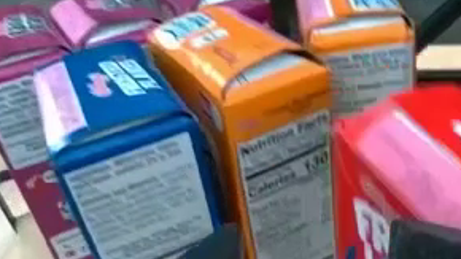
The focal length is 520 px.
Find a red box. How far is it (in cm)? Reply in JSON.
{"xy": [437, 164], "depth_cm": 11.2}
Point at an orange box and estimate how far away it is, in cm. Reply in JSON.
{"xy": [355, 26], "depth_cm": 18.5}
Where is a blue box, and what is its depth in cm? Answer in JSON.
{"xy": [126, 140], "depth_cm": 14.9}
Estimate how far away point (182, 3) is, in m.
0.236
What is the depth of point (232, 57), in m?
0.170
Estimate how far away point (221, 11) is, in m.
0.207
